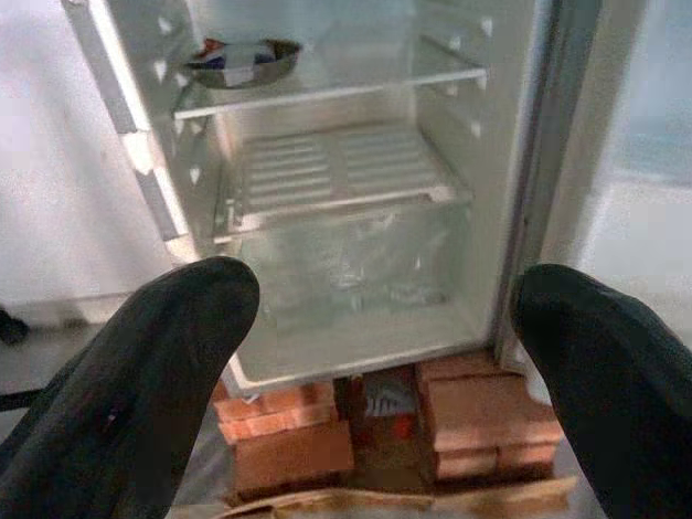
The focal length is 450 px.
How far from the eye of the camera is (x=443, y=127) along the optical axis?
68.8 cm

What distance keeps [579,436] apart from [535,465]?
2.477ft

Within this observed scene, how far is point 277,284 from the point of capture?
718 millimetres

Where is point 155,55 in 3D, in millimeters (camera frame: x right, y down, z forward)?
(-198, -211, 468)

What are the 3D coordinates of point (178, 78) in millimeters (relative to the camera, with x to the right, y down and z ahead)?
(-198, -213, 534)

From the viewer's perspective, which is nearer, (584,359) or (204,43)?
(584,359)

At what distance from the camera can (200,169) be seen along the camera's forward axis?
1.906 feet

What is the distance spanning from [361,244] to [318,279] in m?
0.095

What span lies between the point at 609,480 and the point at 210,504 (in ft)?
2.841

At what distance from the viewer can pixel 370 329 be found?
2.485 ft

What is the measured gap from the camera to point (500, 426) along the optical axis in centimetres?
66.4

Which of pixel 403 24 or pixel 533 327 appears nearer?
pixel 533 327

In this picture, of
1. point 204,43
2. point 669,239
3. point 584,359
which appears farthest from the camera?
point 204,43

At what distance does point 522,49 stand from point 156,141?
0.378m

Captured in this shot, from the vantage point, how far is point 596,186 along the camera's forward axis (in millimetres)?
385

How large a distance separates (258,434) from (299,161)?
0.478 metres

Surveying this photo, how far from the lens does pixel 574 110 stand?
419mm

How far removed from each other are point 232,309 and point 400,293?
2.226ft

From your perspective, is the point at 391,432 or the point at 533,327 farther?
the point at 391,432

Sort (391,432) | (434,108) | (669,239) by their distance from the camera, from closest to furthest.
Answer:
(669,239) < (434,108) < (391,432)

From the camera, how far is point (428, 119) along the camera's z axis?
740mm

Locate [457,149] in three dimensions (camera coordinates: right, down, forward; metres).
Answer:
(0.160, -0.158, 0.649)

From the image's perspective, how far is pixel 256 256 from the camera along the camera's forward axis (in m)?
0.672
